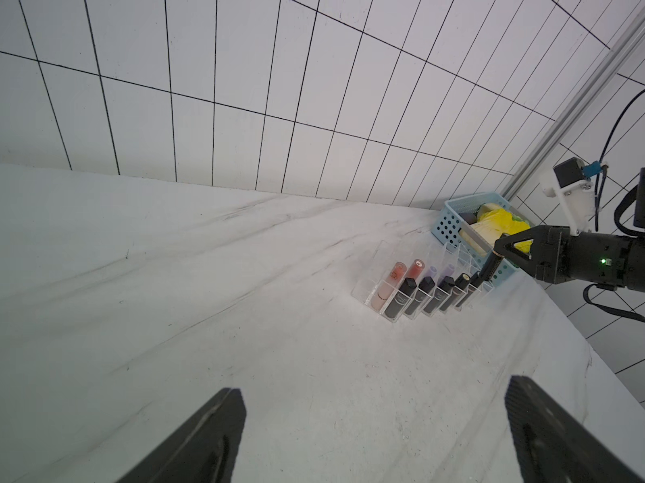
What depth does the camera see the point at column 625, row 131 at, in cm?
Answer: 53.4
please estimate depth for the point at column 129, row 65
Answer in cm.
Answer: 40.2
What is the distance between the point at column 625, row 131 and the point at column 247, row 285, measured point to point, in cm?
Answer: 86.1
